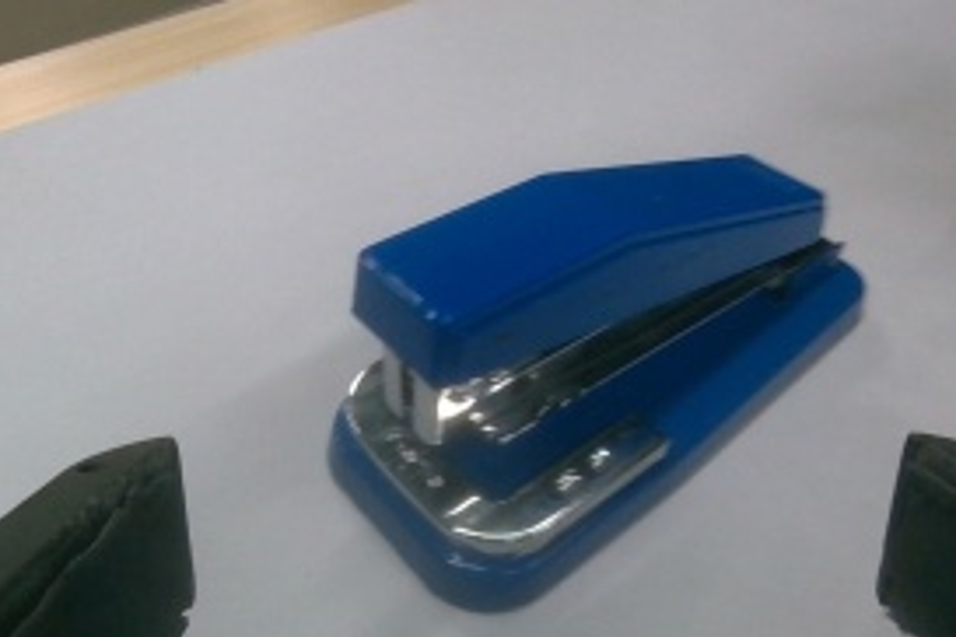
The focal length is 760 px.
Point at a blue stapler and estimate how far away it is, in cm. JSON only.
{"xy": [597, 309], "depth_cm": 12.8}
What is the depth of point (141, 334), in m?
0.186
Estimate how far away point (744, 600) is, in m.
0.142
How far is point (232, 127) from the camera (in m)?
0.249
